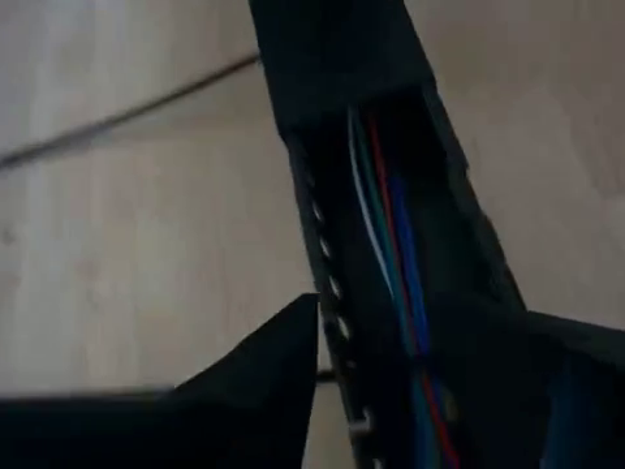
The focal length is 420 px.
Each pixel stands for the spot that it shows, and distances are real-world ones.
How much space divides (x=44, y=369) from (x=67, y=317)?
0.078 feet

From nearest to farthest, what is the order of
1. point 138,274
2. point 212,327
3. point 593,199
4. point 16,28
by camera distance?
point 593,199
point 212,327
point 138,274
point 16,28

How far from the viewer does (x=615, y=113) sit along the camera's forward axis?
0.474ft

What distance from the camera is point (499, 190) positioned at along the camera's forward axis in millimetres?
150

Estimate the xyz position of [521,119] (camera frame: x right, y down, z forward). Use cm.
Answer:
(8.0, -4.4, 15.5)

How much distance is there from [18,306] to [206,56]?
15.2 cm

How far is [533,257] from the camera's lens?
0.139m

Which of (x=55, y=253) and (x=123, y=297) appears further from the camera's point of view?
(x=55, y=253)

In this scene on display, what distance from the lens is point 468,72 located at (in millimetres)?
169

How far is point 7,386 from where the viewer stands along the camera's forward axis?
198 mm

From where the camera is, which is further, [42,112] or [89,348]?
[42,112]

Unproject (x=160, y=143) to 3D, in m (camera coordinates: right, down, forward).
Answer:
(-0.073, -0.044, 0.211)

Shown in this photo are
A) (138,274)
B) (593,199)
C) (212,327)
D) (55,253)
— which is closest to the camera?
(593,199)

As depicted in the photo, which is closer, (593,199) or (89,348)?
(593,199)

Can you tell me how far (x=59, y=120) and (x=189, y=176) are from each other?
0.325 ft

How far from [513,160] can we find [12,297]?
9.26 inches

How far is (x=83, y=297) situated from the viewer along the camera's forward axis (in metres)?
0.199

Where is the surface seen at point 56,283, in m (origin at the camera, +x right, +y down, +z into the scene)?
(-0.120, 0.023, 0.206)

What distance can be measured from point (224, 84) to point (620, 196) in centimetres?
17.6

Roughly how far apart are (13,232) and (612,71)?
28.3cm

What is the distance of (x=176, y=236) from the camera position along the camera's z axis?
192mm

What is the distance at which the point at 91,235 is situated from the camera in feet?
0.683

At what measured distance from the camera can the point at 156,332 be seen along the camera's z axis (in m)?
0.180
